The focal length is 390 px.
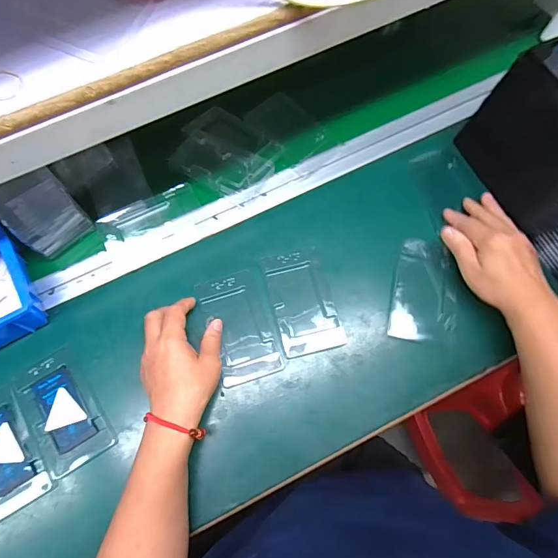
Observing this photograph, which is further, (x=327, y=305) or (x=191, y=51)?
(x=327, y=305)

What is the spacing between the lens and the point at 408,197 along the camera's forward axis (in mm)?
554

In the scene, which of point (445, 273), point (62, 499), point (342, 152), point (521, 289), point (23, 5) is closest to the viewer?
point (23, 5)

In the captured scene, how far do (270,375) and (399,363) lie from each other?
15.2cm

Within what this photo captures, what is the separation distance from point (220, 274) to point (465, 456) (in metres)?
0.876

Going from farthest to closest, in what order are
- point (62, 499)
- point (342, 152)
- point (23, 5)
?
point (342, 152) → point (62, 499) → point (23, 5)

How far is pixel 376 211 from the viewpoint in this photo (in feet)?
1.784

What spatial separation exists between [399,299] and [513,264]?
0.119m

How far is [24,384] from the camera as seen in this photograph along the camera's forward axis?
1.323 ft

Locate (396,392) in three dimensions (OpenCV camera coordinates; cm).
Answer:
(13.2, 13.1, 46.1)

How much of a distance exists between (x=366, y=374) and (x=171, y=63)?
374 millimetres

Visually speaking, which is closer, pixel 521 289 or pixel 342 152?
pixel 521 289

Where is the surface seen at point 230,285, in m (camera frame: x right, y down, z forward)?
(-0.061, 0.009, 0.469)

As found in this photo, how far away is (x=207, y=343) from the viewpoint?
406 mm

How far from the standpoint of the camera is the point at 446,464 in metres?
0.994

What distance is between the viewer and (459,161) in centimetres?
56.4

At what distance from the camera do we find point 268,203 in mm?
532

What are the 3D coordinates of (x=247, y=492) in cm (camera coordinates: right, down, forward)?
(-3.5, 22.8, 40.5)

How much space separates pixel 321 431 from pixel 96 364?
26.9 centimetres

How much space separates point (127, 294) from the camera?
0.467 metres

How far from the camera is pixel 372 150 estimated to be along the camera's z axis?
1.857 ft

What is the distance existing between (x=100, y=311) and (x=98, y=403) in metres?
0.111
